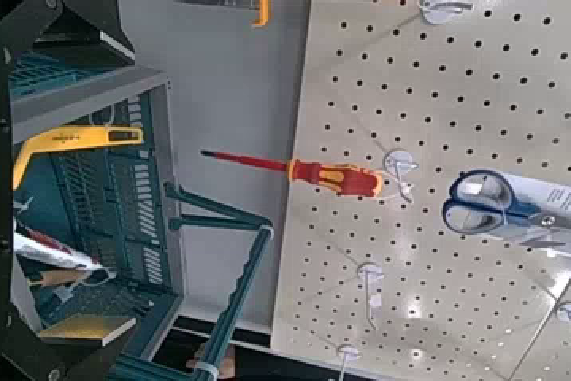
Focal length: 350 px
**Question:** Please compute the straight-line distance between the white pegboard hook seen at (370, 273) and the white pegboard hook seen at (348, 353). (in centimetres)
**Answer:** 17.4 centimetres.

